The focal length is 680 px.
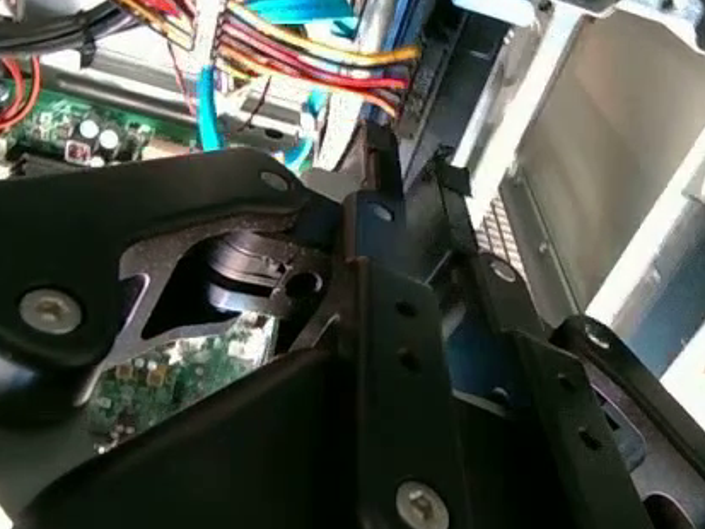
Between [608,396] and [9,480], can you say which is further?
[608,396]

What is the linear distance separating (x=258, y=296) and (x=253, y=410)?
0.04 m

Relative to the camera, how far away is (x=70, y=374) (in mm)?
67

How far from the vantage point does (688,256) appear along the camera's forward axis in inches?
6.36

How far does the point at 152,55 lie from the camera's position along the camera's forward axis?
30.8cm

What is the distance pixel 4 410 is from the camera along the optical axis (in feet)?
0.23

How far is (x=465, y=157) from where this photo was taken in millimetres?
171

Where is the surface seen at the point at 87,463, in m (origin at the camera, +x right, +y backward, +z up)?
(-0.025, -0.064, -0.018)

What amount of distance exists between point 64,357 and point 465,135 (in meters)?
0.12

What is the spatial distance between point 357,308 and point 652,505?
0.181ft

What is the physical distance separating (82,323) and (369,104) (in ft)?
0.35

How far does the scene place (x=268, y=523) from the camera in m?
0.07

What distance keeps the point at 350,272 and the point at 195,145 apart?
9.48 inches

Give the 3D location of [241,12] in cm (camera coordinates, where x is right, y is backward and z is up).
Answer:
(-2.3, -13.7, 5.2)

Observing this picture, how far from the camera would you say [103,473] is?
0.06m

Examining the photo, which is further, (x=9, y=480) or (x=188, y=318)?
(x=188, y=318)

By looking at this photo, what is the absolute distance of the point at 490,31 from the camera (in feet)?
0.49

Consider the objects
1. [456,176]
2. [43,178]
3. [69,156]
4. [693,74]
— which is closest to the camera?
[43,178]

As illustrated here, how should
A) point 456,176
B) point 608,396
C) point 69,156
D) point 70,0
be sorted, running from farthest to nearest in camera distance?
point 69,156, point 70,0, point 456,176, point 608,396

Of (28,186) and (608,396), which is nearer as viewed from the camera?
(28,186)

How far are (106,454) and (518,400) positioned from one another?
0.173ft

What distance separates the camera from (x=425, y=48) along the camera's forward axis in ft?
0.50

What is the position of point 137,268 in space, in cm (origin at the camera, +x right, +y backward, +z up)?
(-2.7, -8.7, 0.0)
